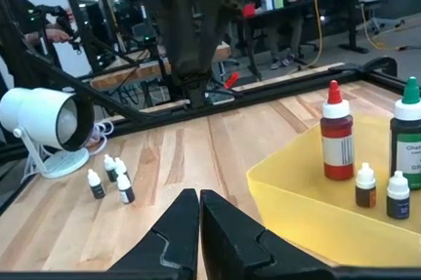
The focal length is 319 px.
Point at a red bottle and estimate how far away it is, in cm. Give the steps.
Position in the image: (338, 133)
Edge pixels: (334, 80), (339, 181)
Span in the image = √((339 − 334)² + (181 − 80)²) = 101 px
Real span ≈ 12.1 cm
Depth = focal length × real span / span in the image = 319 × 12.1 / 101 = 38.2 cm
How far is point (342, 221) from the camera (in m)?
0.250
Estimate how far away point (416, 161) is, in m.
0.321
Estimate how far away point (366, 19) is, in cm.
465.8
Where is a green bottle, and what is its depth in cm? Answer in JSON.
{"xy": [409, 136], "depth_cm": 31.1}
